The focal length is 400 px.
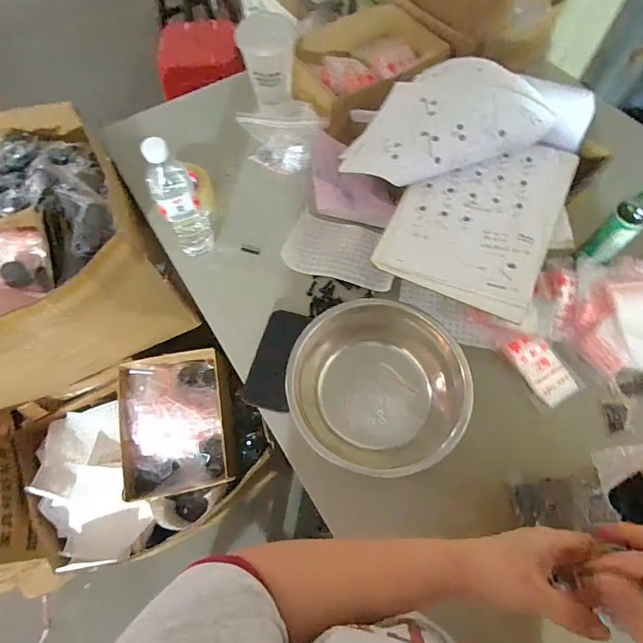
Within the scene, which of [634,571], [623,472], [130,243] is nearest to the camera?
[634,571]

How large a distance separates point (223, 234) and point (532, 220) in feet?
1.730

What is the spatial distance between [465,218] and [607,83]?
64.8 centimetres

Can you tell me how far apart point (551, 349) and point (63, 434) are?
1.113 meters

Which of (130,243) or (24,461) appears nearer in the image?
(130,243)

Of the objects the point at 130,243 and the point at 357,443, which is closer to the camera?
the point at 357,443

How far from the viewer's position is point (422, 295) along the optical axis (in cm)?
69.8

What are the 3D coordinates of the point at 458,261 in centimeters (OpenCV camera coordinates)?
(20.3, -9.0, 60.0)

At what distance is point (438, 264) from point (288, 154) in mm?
391

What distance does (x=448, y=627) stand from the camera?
50.0 centimetres

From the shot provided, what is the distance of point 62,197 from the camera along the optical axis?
0.765 m

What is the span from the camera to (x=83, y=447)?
1.024m

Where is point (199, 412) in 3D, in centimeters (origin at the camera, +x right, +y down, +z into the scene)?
(-29.6, 21.9, 97.6)

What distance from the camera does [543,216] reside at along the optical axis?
62.4cm

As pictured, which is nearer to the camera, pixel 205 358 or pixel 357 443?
pixel 357 443

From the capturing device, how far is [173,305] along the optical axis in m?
0.906

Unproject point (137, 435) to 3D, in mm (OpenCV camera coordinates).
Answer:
(-438, 269, 958)

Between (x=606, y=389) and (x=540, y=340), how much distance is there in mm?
122

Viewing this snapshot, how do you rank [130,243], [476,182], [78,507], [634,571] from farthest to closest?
1. [78,507]
2. [130,243]
3. [476,182]
4. [634,571]

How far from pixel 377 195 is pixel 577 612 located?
61.0 centimetres

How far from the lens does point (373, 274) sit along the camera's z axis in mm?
712

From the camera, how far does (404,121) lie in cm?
66.9

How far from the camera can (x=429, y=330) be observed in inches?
23.05
